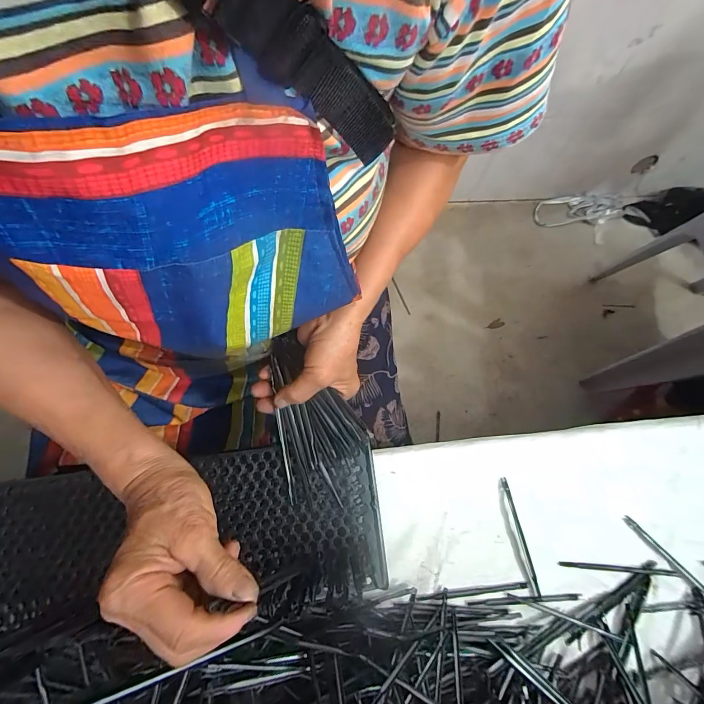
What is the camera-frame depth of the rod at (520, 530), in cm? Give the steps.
Edges: (502, 477), (537, 597)
Real size parallel to the image plane ≈ 14.8 cm
Size in pixels = √((537 − 502)² + (597 − 477)²) = 125 px
Focal length ≈ 350 px
Depth = focal length × real size / size in pixels = 350 × 14.8 / 125 = 41.4 cm
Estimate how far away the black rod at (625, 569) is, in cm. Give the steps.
Edges: (558, 565), (673, 570)
Real size parallel to the image plane ≈ 13.5 cm
Size in pixels = √((673 − 558)² + (570 − 565)²) = 115 px
Depth = focal length × real size / size in pixels = 350 × 13.5 / 115 = 41.1 cm
